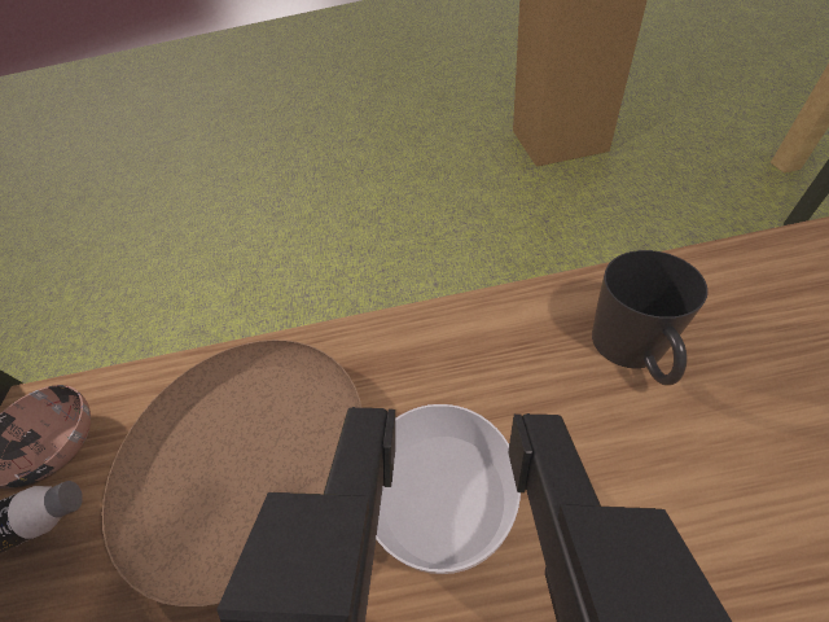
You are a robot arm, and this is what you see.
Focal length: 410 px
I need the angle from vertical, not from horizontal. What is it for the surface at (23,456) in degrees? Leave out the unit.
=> 52
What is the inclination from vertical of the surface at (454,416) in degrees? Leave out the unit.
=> 6
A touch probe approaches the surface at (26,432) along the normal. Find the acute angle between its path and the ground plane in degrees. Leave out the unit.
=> 44
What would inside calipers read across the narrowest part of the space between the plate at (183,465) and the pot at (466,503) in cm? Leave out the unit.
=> 1.2
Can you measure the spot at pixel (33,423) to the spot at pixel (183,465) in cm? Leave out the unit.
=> 20.7
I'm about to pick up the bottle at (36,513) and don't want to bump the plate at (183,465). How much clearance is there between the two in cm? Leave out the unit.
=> 3.8
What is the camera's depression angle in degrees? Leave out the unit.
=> 50
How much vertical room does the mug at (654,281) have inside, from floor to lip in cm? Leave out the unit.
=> 8.9
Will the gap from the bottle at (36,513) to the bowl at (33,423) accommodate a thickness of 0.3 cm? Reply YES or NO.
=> YES.
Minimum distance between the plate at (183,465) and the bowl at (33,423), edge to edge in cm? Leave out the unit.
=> 5.1
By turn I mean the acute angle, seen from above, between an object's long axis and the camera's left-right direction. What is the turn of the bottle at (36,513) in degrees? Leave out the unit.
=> 23
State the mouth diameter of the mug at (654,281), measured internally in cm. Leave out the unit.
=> 8.3
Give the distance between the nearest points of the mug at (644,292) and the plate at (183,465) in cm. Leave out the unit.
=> 25.7
